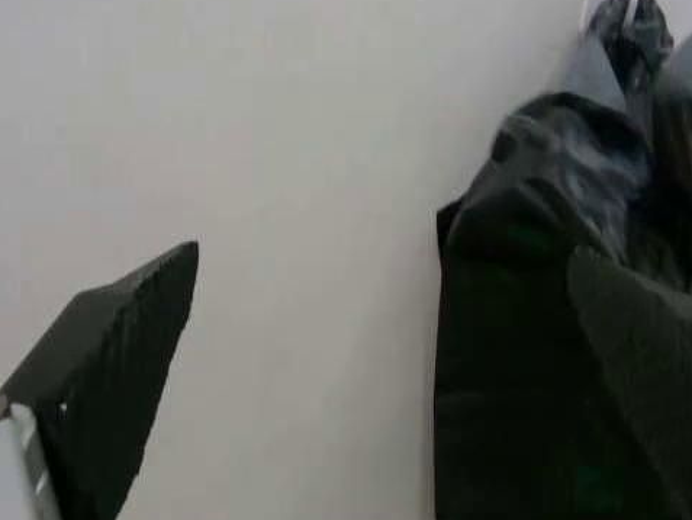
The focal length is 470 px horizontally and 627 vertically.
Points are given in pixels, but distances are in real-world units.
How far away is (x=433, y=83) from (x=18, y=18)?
0.365 metres

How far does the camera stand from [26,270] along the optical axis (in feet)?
1.368

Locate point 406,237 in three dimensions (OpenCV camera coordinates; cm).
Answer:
(6.0, -1.7, 46.5)

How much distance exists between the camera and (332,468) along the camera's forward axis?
1.595ft

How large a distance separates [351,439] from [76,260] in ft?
0.960

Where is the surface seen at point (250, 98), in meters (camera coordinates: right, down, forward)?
(-0.087, -0.110, 0.427)

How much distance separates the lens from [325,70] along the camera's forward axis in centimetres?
43.3

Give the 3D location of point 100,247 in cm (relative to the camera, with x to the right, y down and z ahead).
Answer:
(-22.2, -0.8, 42.4)

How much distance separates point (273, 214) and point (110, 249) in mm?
149

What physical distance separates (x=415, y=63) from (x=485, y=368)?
226 millimetres

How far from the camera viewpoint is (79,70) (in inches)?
15.84

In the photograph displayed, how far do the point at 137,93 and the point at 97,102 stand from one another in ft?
0.111

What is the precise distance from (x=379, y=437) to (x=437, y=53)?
293 mm

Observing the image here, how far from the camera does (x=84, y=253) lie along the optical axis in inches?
16.64

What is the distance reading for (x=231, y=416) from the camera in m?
0.463

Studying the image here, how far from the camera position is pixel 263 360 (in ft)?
1.510

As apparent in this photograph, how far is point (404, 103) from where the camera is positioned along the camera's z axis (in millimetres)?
448

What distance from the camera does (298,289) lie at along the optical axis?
45.6 centimetres
